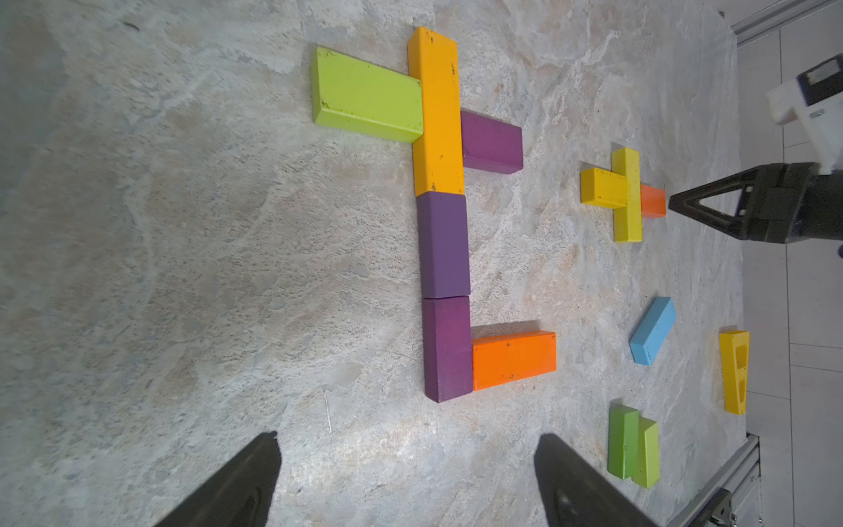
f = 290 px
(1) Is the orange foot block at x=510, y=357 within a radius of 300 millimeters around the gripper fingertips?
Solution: yes
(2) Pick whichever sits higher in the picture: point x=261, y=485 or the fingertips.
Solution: the fingertips
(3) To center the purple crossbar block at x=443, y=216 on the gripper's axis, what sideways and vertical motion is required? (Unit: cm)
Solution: 2.0 centimeters right, 3.8 centimeters up
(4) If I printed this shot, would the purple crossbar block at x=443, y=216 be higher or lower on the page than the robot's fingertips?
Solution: higher
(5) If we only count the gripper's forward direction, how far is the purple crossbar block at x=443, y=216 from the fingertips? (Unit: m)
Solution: 0.110 meters
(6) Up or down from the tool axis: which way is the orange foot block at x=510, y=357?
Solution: down
